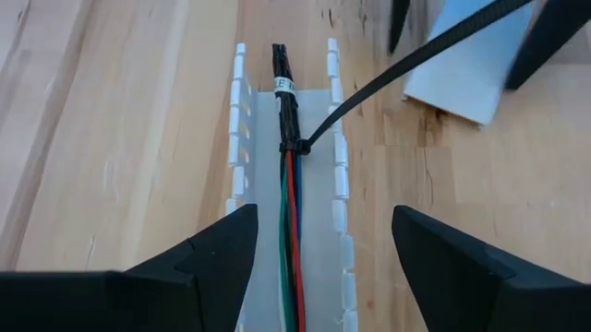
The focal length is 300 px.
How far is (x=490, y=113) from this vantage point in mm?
178

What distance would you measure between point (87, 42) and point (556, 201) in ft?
1.068

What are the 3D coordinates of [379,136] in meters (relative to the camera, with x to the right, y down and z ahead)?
(0.049, -0.020, 0.183)

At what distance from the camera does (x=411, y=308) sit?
15.4 cm

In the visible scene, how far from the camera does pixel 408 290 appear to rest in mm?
157

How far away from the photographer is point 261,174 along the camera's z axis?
0.597 feet

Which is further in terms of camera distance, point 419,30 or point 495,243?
point 419,30

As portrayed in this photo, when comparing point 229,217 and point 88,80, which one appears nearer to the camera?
point 229,217

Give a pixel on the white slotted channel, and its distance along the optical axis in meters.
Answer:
[319, 199], 0.174 meters

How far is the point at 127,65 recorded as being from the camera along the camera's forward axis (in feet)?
0.700

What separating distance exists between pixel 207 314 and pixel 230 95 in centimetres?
15.9

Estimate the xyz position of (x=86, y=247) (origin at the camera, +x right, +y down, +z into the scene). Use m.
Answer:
(-0.126, 0.047, 0.176)

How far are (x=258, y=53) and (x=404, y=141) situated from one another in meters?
0.115

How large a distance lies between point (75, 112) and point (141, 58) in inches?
2.30

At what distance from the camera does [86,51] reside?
0.220 metres

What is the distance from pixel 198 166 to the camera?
0.186m

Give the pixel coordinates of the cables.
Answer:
[288, 189]

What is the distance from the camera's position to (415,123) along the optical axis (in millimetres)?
183
